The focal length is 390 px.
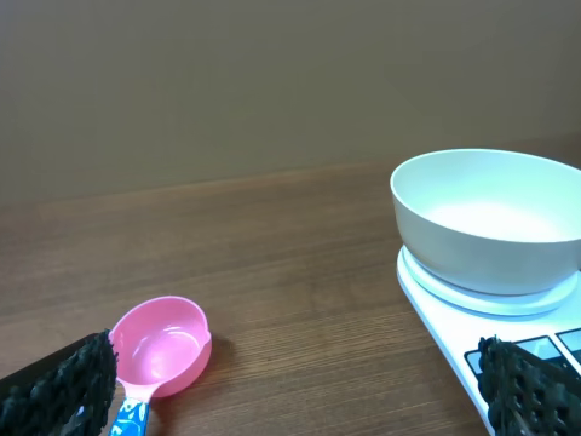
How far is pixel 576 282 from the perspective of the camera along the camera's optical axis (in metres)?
0.298

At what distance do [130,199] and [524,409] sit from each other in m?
0.583

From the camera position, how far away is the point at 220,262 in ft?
1.408

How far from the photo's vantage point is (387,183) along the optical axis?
0.562m

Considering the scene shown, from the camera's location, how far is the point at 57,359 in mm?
79

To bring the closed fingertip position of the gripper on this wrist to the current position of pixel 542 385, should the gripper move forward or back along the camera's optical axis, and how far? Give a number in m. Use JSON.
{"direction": "back", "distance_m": 0.021}

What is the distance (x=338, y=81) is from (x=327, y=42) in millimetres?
56

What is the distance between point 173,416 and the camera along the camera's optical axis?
27.5cm

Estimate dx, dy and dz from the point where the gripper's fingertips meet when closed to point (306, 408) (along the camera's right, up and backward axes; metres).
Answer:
(0.008, -0.098, -0.175)

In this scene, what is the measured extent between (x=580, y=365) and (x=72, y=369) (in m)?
0.305

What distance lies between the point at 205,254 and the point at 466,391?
0.962 ft

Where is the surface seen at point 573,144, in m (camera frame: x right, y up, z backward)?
(0.471, 0.122, -0.630)

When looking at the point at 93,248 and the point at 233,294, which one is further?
the point at 93,248

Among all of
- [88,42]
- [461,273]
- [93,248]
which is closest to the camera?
[461,273]

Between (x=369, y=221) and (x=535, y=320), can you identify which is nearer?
(x=535, y=320)

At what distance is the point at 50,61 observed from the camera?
0.516 meters

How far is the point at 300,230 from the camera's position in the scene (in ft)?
1.543

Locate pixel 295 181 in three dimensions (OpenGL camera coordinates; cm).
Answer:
(0.8, 5.6, -59.5)

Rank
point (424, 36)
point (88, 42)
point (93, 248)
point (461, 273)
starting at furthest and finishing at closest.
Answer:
1. point (424, 36)
2. point (88, 42)
3. point (93, 248)
4. point (461, 273)

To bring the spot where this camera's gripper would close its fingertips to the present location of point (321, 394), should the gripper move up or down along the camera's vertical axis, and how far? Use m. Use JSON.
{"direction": "down", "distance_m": 0.092}

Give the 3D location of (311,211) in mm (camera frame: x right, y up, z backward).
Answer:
(28, 9, -509)

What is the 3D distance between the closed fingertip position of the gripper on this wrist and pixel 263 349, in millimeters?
238

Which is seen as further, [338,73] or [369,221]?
[338,73]

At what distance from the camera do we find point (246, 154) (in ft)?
2.005

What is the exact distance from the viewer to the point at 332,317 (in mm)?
343

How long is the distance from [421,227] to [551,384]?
0.216 m

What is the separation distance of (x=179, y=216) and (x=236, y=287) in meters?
0.181
